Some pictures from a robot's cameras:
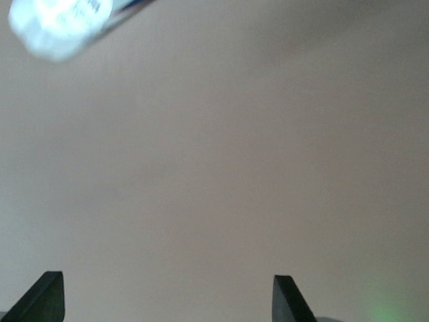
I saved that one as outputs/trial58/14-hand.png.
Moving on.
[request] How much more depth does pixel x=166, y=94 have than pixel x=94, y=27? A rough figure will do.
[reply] approximately 10cm
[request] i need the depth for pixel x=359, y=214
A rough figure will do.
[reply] approximately 47cm
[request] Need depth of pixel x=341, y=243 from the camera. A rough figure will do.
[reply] approximately 50cm
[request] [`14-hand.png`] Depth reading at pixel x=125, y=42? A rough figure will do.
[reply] approximately 38cm
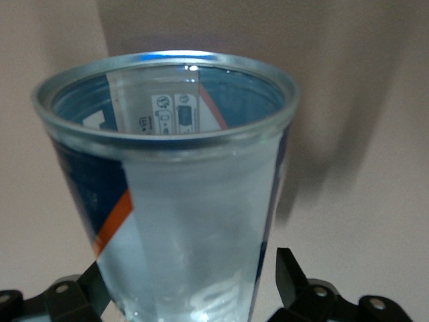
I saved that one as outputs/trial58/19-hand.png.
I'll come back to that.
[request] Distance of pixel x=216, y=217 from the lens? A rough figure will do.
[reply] approximately 9cm
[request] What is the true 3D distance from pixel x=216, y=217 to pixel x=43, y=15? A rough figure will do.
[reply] approximately 11cm
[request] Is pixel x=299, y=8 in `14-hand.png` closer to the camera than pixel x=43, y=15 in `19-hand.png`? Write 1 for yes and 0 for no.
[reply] 0
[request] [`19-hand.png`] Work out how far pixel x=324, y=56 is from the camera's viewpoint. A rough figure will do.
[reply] approximately 11cm
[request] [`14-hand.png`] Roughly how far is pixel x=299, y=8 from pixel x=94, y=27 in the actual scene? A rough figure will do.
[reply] approximately 20cm
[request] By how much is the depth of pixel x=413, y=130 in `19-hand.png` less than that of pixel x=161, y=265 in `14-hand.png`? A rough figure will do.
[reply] 43cm
